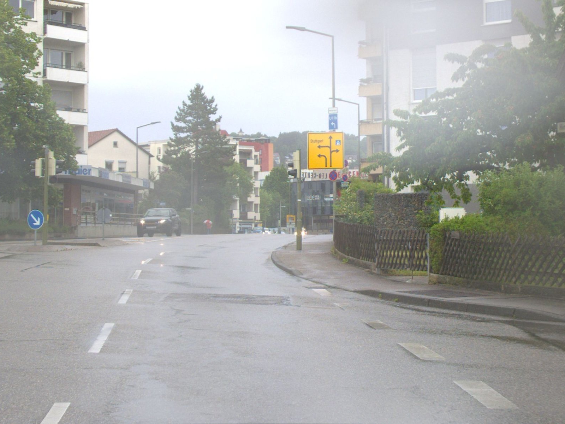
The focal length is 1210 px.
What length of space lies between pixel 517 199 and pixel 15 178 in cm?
4456

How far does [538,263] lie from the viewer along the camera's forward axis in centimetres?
1933

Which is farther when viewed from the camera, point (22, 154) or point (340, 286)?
point (22, 154)

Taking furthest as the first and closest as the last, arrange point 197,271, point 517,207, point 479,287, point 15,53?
point 15,53, point 197,271, point 517,207, point 479,287

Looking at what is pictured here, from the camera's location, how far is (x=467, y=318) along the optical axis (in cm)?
1682

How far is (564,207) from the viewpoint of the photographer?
22254 mm

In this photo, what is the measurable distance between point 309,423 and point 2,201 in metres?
65.2

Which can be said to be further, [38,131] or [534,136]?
[38,131]

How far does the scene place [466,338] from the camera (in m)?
14.1

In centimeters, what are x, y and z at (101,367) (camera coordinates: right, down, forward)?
(-163, 139, 1089)

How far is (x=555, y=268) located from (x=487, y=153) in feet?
38.2

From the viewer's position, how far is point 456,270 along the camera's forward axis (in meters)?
21.8

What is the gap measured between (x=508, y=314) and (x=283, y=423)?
9.54m

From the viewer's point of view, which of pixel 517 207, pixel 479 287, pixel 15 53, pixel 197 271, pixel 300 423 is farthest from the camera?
pixel 15 53

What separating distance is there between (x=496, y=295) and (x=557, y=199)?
348 centimetres

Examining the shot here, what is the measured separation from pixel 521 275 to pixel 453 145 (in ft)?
27.6

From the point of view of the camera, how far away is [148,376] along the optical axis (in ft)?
34.9

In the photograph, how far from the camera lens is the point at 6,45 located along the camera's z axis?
202 ft

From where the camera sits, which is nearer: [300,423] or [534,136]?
[300,423]

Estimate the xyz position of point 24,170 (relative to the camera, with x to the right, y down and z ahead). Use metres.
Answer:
(-13.32, -2.14, 62.20)

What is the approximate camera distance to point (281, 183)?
4867 centimetres

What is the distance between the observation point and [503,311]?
17.4 meters

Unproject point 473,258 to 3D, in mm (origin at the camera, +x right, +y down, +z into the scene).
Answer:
(3332, 809, 21199)
